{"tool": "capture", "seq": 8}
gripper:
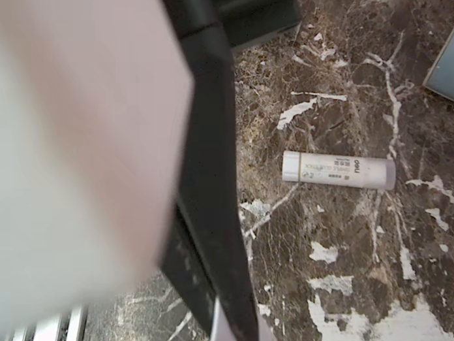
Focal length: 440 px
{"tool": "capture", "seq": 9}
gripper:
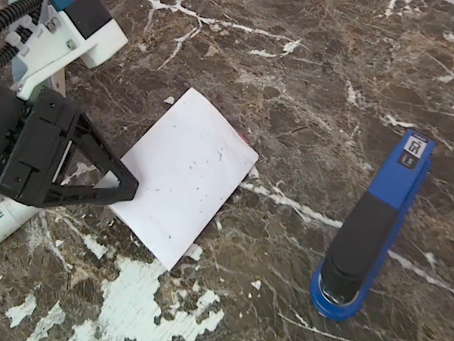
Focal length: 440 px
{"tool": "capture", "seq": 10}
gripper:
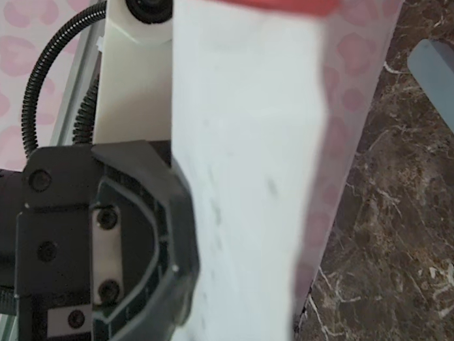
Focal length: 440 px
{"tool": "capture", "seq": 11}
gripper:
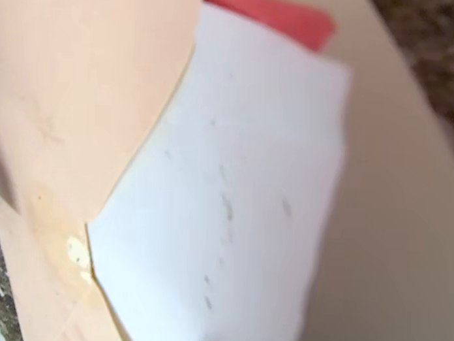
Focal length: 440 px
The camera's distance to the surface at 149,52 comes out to 8.3 cm.
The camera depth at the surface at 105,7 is 8.5 cm.
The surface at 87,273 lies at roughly 13.4 cm from the camera.
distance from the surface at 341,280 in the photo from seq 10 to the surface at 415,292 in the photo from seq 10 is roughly 13.2 cm
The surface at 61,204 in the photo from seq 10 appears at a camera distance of 15.4 cm.
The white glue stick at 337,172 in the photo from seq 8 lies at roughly 39.3 cm from the camera.
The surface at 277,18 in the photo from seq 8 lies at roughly 13.0 cm from the camera.
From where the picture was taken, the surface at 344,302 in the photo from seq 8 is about 38.0 cm away.
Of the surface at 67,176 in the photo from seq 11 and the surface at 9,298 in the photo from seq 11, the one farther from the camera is the surface at 9,298 in the photo from seq 11.
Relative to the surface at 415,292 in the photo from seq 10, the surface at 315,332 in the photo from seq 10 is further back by 15.9 cm.
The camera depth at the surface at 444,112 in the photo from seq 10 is 38.6 cm.
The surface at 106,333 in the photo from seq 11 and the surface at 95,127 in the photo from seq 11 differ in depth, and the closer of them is the surface at 95,127 in the photo from seq 11.
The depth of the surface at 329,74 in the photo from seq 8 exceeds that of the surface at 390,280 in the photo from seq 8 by 7.1 cm.
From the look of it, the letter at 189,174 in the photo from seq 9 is 37.6 cm from the camera.
